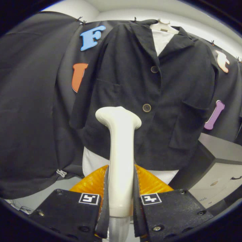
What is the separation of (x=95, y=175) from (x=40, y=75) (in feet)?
2.89

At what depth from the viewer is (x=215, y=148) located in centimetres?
26.4

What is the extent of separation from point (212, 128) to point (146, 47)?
0.93 metres

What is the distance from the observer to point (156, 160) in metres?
0.29

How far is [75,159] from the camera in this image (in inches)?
46.93

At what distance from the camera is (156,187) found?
82 millimetres

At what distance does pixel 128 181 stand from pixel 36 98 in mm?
900

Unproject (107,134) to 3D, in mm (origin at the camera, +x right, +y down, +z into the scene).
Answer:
(-38, 42, 304)

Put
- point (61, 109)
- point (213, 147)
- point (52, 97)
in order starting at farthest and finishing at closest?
1. point (61, 109)
2. point (52, 97)
3. point (213, 147)

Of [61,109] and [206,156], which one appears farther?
[61,109]

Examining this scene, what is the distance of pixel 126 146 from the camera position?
0.14 m

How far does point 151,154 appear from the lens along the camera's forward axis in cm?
29.4

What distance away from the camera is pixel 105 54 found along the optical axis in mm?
282

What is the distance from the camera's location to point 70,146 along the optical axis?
1.11 metres

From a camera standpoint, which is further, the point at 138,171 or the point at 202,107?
the point at 202,107

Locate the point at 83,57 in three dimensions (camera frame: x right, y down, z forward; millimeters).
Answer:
(-321, -624, 746)

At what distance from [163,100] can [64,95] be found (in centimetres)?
82.3
